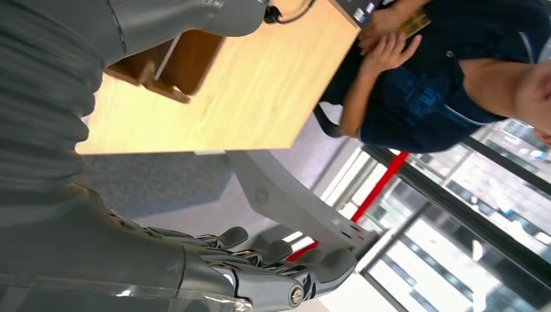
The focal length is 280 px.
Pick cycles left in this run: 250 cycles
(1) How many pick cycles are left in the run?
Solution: 250 cycles
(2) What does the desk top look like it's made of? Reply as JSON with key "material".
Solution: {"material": "wood"}
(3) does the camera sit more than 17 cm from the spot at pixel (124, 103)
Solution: yes
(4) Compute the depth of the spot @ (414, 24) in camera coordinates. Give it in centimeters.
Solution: Close to 61.3 cm.
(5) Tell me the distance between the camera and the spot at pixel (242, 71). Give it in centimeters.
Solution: 38.0 cm.
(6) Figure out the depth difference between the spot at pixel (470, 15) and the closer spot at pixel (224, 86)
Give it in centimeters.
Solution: 19.6 cm.
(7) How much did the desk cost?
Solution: I can't tell the desk's price from a photo.
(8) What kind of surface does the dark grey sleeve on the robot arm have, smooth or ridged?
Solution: It has ridges or folds running around it.
